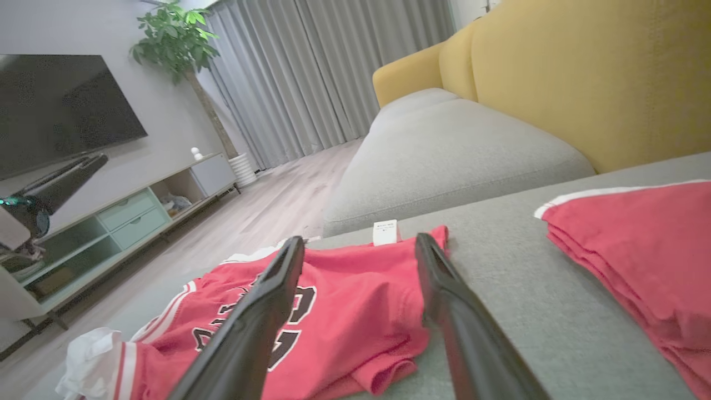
Question: Let me know whether the surface at (x=214, y=276) is farther from the camera than 0.3 m. (yes/no)
Answer: yes

Question: Let me know whether the surface at (x=281, y=78) is farther from the camera than 2 m. (yes/no)
Answer: yes

Question: Let me know whether the surface at (x=469, y=170) is farther from the camera than 0.37 m. (yes/no)
Answer: yes

Question: Let me know whether the surface at (x=211, y=88) is farther from the camera than 5.3 m. (yes/no)
Answer: no

